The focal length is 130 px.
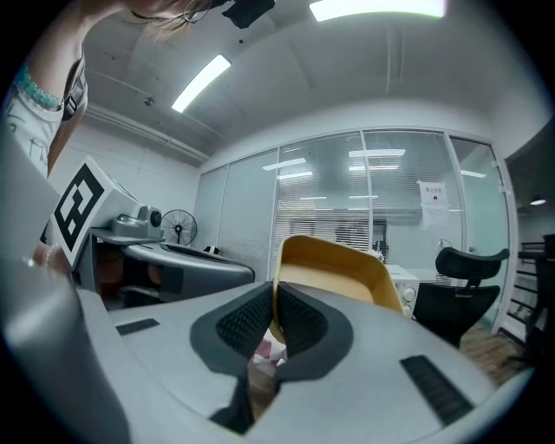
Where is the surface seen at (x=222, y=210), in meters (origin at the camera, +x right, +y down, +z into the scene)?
(-0.949, -0.169, 2.135)

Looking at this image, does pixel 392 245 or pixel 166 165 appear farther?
pixel 166 165

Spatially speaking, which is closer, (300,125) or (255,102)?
(300,125)

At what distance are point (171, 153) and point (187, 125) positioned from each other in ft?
2.42

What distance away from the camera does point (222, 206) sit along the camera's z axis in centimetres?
214.8

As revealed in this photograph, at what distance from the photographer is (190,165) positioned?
2662mm

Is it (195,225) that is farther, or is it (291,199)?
(195,225)

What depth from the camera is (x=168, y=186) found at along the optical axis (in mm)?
2272

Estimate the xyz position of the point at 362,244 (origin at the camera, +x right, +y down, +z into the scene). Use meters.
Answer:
(0.795, 0.233, 1.087)

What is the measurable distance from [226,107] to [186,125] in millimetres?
1043

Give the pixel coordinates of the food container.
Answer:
(347, 272)

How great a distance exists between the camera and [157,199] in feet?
6.88

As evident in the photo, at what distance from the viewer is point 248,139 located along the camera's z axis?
2.09 meters

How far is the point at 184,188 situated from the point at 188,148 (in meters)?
0.88

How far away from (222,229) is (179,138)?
239.9 cm

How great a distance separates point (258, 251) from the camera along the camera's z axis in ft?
5.40

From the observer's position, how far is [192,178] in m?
2.72

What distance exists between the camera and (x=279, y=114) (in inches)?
71.29
